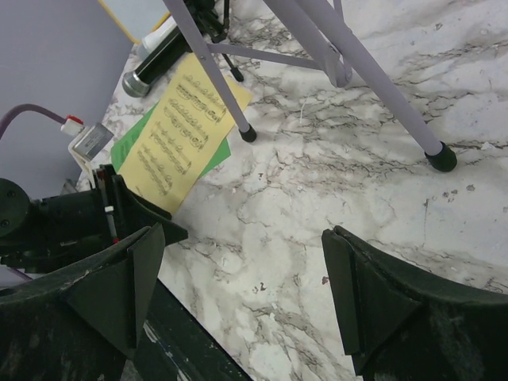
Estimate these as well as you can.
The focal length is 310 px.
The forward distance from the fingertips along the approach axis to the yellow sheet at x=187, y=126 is 337 mm.
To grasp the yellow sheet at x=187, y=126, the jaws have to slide left.
